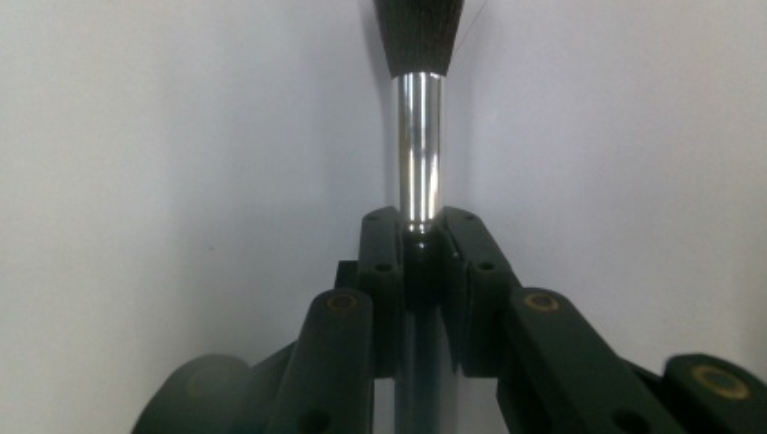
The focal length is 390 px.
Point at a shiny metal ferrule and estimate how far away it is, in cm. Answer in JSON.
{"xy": [418, 85], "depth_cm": 8.4}
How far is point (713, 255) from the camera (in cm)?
10.7
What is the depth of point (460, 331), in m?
0.07
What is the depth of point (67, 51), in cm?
11.9
